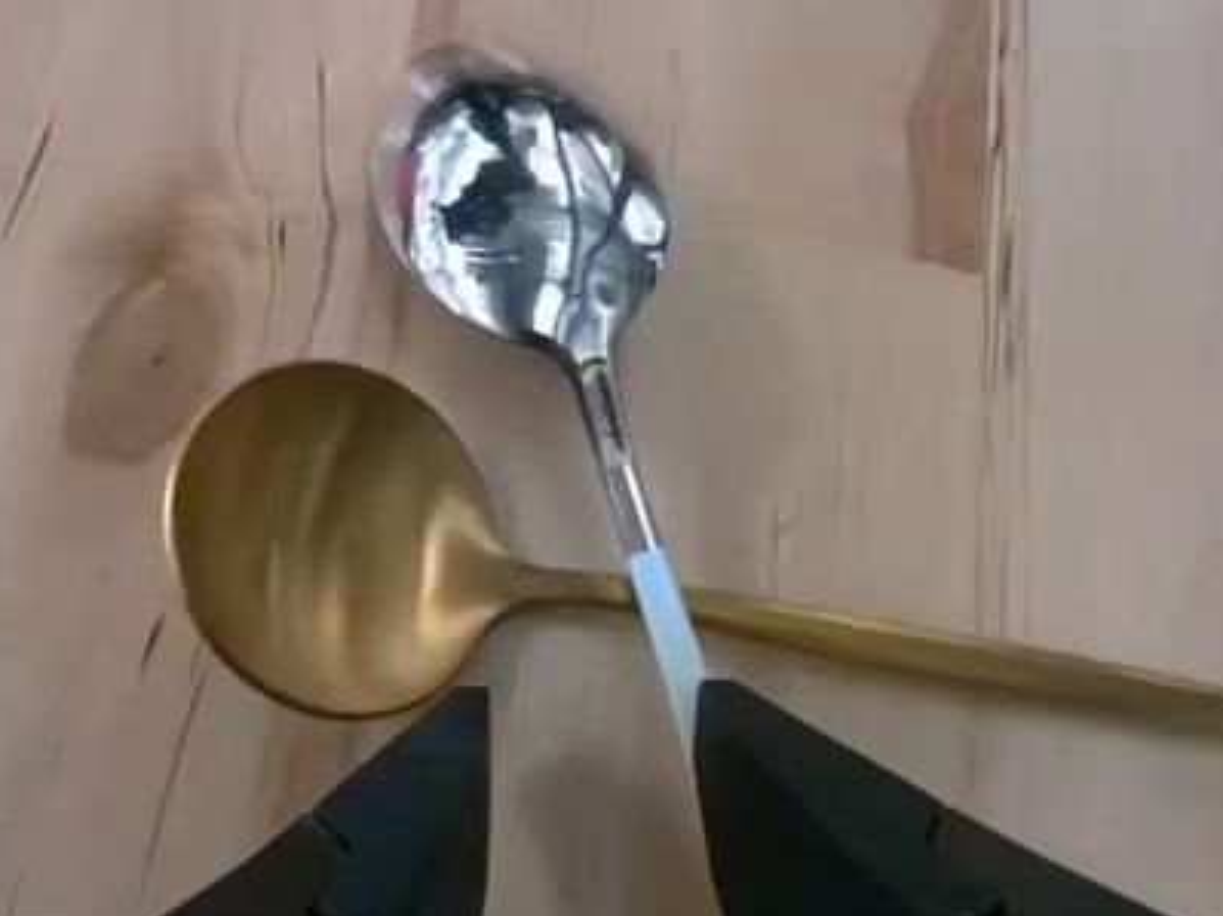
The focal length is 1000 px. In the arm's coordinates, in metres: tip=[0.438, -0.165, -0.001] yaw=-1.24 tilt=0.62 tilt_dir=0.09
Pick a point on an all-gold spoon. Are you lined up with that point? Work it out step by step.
All-gold spoon: pixel (332, 577)
Where the gripper would land, going straight down: (607, 733)
Offset right in the image ≈ -0.029 m
Offset up in the image ≈ 0.013 m
Image right, in the arm's axes = (cos(yaw), sin(yaw)) = (cos(-1.24), sin(-1.24)) = (0.325, -0.946)
Image up, in the arm's axes = (-sin(yaw), cos(yaw)) = (0.946, 0.325)
Move = offset right × image right + offset up × image up = -0.029 × (0.325, -0.946) + 0.013 × (0.946, 0.325) = (0.003, 0.032) m
Target = tip + move = (0.438, -0.165) + (0.003, 0.032) = (0.441, -0.133) m
Length of the move = √(0.003² + 0.032²) = 0.032 m
Lined up (within 0.02 m)? 0.032 ≥ 0.02, so no
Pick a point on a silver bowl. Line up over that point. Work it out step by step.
Silver bowl: pixel (525, 170)
Where the gripper would land, going straight down: (607, 733)
Offset right in the image ≈ -0.011 m
Offset up in the image ≈ 0.057 m
Image right, in the arm's axes = (cos(yaw), sin(yaw)) = (cos(-1.24), sin(-1.24)) = (0.325, -0.946)
Image up, in the arm's axes = (-sin(yaw), cos(yaw)) = (0.946, 0.325)
Move = offset right × image right + offset up × image up = -0.011 × (0.325, -0.946) + 0.057 × (0.946, 0.325) = (0.050, 0.029) m
Target = tip + move = (0.438, -0.165) + (0.050, 0.029) = (0.488, -0.136) m
Length of the move = √(0.050² + 0.029²) = 0.058 m
Lined up to begin with (within 0.02 m)? 0.058 ≥ 0.02, so no
